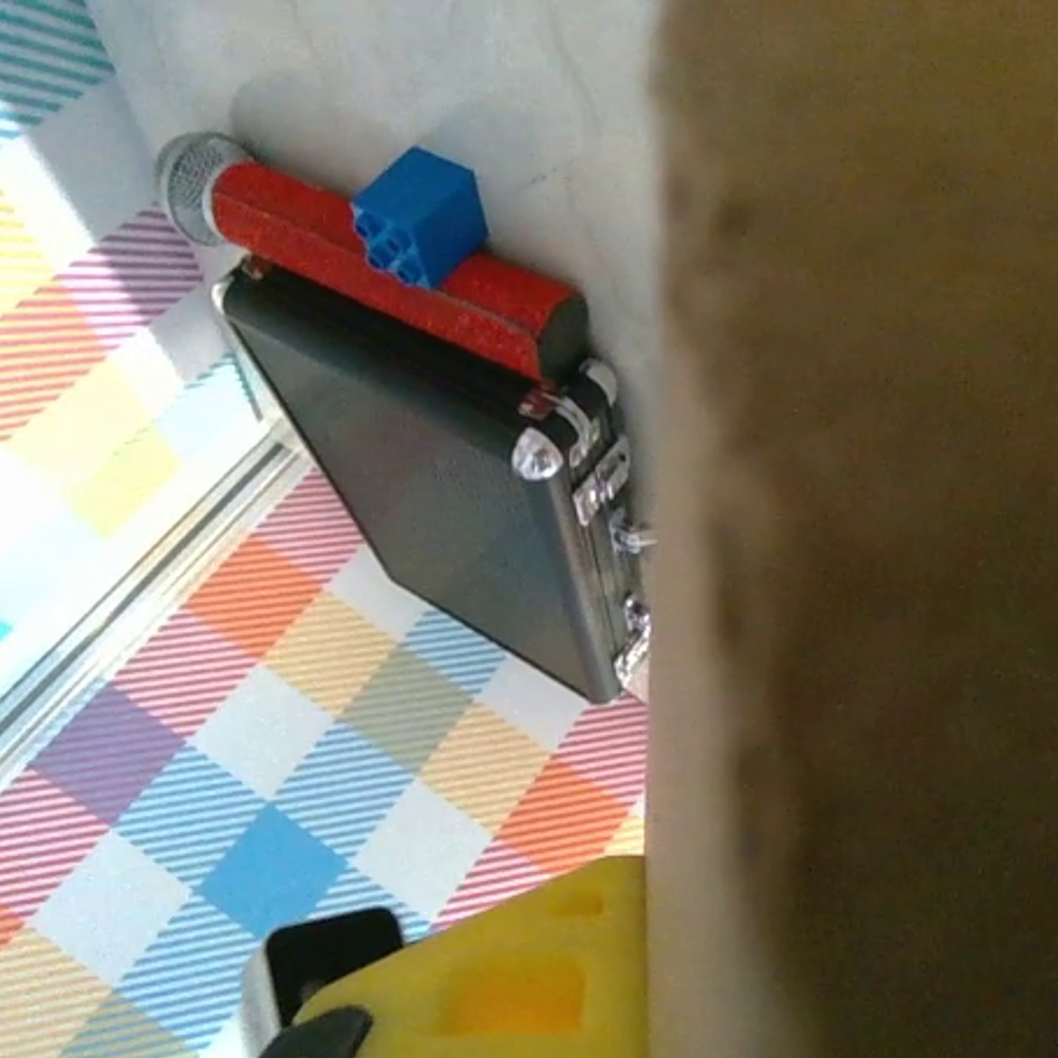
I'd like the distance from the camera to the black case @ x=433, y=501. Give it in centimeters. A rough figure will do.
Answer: Approximately 48 cm.
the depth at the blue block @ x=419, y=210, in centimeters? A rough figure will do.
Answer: I'd say 35 cm.
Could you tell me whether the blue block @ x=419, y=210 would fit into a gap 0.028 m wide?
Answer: nope
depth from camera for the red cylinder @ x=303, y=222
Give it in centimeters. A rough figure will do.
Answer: It's roughly 40 cm from the lens.
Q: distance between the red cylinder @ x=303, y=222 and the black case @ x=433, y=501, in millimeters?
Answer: I get 147 mm.
